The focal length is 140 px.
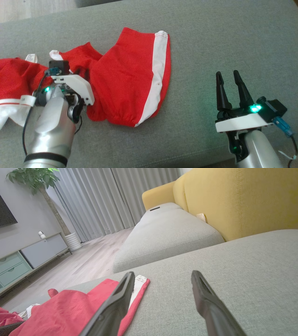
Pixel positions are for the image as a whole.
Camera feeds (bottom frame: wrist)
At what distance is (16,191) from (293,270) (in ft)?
12.404

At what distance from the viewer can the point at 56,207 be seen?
11.551 feet

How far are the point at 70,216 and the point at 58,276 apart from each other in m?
2.405

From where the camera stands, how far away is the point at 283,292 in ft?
0.594

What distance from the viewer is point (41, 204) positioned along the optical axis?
3151mm

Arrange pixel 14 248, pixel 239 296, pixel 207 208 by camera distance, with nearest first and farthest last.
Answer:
pixel 239 296, pixel 207 208, pixel 14 248

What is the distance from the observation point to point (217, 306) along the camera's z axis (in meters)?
0.069

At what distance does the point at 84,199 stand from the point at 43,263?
2005mm

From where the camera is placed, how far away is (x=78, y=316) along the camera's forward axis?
246mm

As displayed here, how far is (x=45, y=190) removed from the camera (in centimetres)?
324.1

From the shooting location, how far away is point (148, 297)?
0.274 m

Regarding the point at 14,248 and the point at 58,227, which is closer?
the point at 14,248

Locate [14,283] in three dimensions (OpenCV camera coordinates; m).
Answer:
(-1.739, 0.412, 1.863)

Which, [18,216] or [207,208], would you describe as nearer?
[207,208]

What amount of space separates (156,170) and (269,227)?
11.181 ft

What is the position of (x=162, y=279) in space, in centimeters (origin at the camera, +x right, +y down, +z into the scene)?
(3.2, 6.3, 31.5)

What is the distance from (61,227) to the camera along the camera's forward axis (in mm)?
3454

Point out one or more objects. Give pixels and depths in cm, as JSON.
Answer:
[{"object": "yellow backrest", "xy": [249, 187], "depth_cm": 46.8}]
